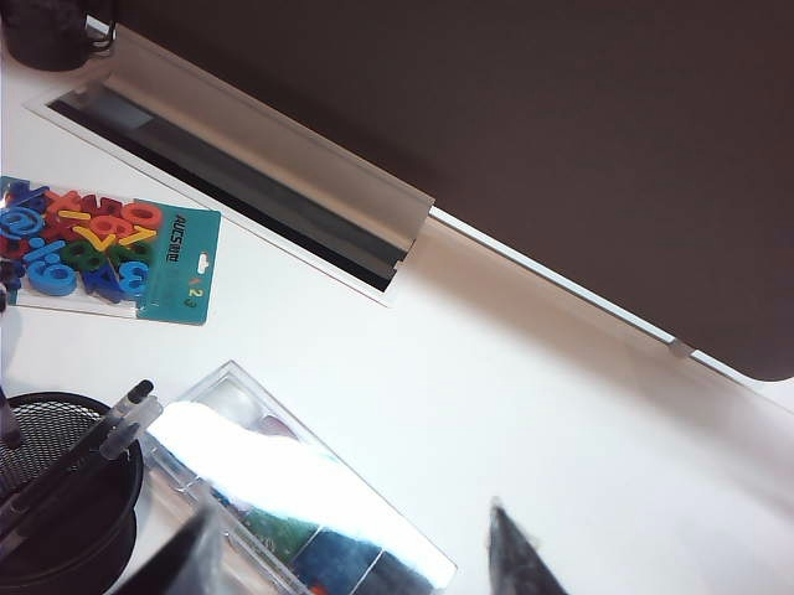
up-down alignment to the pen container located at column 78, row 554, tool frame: Down 14.7 cm.
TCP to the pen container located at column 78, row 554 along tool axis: 8.8 cm.
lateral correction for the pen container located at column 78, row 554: Left.
